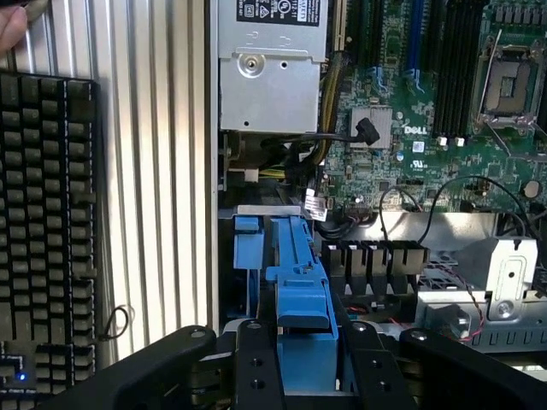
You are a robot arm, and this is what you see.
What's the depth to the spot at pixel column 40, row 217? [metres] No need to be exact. 0.35 m
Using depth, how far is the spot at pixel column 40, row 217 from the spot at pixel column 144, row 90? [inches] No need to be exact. 7 in
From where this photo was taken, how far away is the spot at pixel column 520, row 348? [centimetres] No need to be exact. 35 cm
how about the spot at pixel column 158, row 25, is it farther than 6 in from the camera yep
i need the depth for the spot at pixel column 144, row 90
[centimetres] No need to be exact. 36 cm
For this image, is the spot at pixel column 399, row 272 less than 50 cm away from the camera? yep
